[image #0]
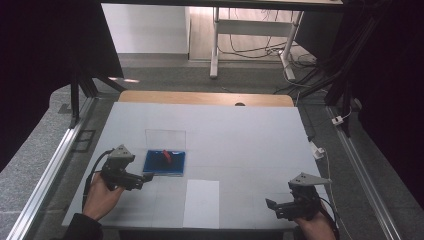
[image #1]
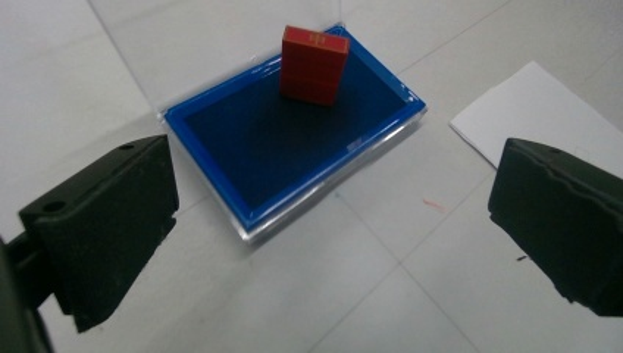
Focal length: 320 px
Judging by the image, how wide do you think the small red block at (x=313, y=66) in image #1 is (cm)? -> 3.2
